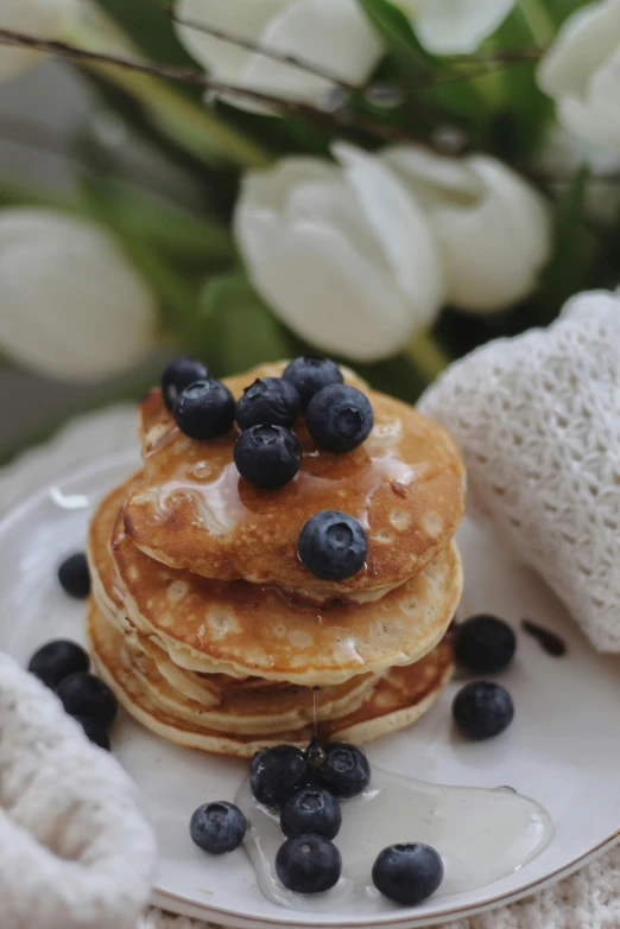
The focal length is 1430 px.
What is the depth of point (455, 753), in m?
0.339
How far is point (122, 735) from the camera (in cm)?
34.2
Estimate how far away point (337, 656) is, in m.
0.321
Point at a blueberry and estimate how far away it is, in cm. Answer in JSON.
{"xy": [407, 872], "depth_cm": 30.2}
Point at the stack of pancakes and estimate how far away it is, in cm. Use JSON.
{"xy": [255, 596], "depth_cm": 33.2}
